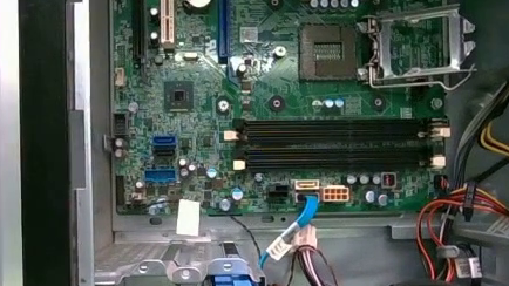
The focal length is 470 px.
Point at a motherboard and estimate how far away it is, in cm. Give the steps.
Position in the image: (252, 45)
Opposite edges: (113, 56), (448, 56)
Span in the image = 448 - 113 = 335 px
Real span ~ 24.1 cm
Distance from the camera = focal length * real span / span in the image = 470 * 24.1 / 335 = 33.8 cm
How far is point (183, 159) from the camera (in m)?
0.328
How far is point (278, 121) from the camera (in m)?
0.333
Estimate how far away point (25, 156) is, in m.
0.183
